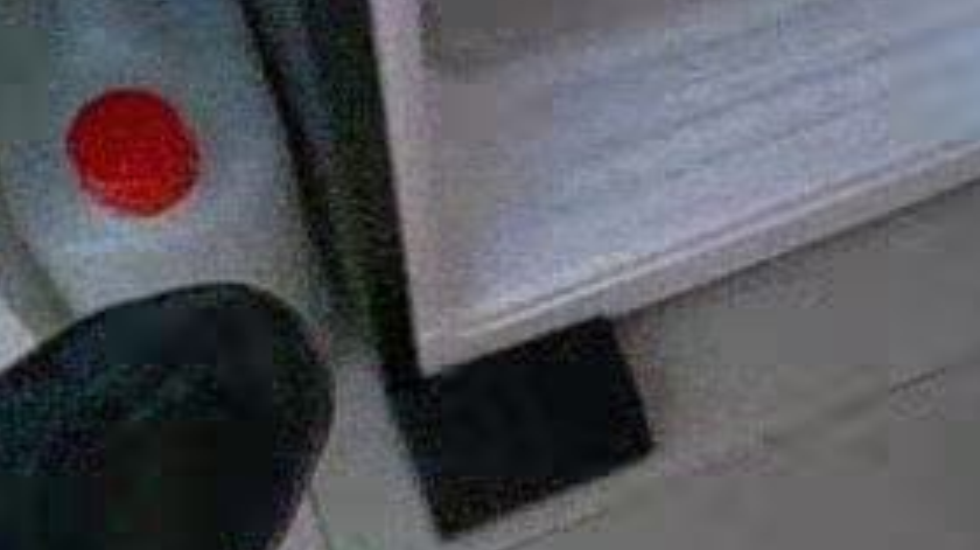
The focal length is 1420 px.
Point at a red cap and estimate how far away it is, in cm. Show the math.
Pixel: (131, 110)
Opposite edges: (103, 91), (164, 213)
Apparent span = sqrt((164 - 103)^2 + (213 - 91)^2) = 136 px
Physical span ≈ 4.8 cm
Depth = focal length * physical span / apparent span = 1420 * 4.8 / 136 = 50.1 cm
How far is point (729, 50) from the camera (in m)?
0.652
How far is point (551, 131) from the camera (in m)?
0.631
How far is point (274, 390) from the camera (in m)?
0.097
